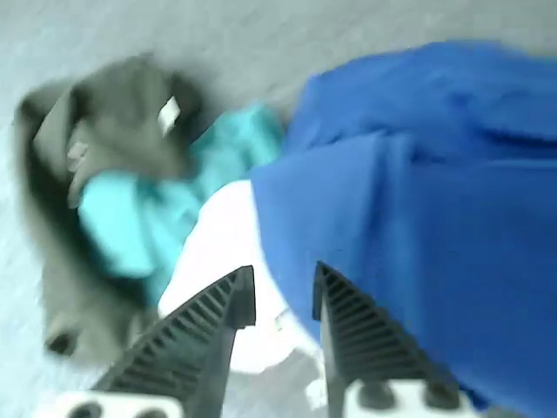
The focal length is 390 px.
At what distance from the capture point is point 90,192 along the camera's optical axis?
0.264 metres

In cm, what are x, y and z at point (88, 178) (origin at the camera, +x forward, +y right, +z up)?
(26.6, -12.8, 2.2)

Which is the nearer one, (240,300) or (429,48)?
(240,300)

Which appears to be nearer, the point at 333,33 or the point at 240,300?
the point at 240,300

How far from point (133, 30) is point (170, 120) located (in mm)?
145

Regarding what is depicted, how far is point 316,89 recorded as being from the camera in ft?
0.888

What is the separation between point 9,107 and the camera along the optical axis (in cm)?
38.5

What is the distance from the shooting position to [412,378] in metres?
0.081

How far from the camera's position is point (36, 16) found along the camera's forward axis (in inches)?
15.40

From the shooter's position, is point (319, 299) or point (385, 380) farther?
point (319, 299)

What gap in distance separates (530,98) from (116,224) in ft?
0.863

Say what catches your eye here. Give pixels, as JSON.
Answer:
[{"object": "white cloth shirt", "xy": [222, 252]}]

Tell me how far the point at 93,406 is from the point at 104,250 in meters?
0.213

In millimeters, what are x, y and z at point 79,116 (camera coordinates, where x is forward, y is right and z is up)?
(271, -136, 65)

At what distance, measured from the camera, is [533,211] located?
8.31 inches

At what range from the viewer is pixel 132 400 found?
72mm

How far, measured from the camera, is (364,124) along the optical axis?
25.0cm

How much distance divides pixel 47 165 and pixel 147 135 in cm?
7.7
